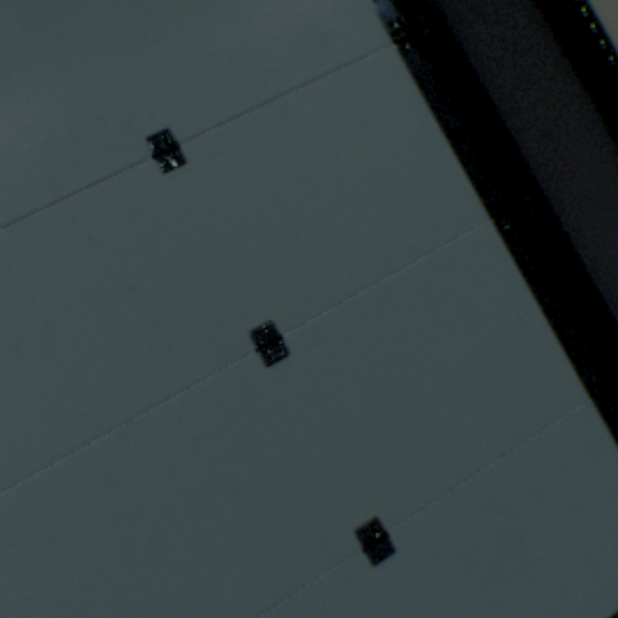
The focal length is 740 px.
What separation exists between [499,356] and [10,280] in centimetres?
122

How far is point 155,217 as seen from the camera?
1690 millimetres

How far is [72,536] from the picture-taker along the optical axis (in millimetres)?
1539

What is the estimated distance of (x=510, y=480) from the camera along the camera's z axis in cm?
197

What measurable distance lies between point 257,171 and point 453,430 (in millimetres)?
786

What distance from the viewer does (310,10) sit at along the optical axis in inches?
75.3

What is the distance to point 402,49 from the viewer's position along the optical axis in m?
2.00

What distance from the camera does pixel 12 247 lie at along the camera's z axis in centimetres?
155

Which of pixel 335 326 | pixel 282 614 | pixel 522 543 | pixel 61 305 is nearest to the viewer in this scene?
pixel 61 305

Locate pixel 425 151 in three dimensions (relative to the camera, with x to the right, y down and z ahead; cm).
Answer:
(28, -41, 199)

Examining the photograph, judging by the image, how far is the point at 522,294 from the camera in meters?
2.05

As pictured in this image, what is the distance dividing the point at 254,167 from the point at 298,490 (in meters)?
0.77

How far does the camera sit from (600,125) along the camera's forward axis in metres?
2.24

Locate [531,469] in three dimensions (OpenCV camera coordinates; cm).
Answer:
(52, 39, 200)

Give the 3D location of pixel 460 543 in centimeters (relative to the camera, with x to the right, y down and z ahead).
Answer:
(34, 55, 190)

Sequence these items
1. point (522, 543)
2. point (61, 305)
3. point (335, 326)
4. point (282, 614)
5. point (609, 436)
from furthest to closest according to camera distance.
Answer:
point (609, 436) → point (522, 543) → point (335, 326) → point (282, 614) → point (61, 305)

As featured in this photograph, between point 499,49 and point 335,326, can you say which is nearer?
point 335,326

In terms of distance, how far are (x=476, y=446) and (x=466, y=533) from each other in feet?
0.68

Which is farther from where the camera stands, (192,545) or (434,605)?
(434,605)

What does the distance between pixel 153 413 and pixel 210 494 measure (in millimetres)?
223

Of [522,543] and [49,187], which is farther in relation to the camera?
[522,543]

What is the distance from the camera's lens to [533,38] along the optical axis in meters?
2.19

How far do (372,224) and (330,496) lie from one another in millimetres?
665
